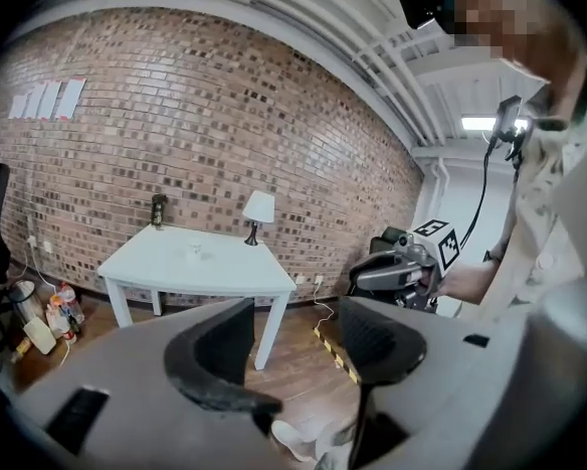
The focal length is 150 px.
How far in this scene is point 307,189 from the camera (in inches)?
48.49

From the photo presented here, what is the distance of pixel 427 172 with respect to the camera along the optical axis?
7.171 ft

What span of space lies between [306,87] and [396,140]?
4.756ft

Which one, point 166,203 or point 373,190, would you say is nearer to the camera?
point 166,203

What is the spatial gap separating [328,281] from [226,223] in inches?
51.52

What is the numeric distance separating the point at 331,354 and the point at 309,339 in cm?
23.9

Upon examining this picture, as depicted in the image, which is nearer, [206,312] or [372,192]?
[206,312]

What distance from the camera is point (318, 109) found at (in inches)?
40.34

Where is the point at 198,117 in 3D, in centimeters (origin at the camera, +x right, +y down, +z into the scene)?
(-60.1, -73.2, 70.7)

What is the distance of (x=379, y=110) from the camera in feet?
4.233

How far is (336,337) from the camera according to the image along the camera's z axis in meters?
1.329

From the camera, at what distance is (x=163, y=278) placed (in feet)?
1.424

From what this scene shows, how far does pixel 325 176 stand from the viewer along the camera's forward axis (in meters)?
1.270

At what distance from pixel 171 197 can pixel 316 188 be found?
43.29 inches

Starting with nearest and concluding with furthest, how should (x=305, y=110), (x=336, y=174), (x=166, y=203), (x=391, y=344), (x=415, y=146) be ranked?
(x=391, y=344)
(x=166, y=203)
(x=305, y=110)
(x=336, y=174)
(x=415, y=146)

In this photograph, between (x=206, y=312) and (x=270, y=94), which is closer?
(x=206, y=312)

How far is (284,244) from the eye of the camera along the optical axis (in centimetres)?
131.1

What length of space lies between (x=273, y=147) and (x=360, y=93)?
117.9 centimetres

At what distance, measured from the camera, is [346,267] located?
1.835m

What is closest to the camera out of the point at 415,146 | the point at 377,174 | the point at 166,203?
the point at 166,203

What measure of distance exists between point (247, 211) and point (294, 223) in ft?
1.539

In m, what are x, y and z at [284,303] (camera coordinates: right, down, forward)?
(-0.043, 0.344, 0.729)

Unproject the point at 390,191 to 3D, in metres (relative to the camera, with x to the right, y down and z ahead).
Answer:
(1.324, -0.581, 1.812)
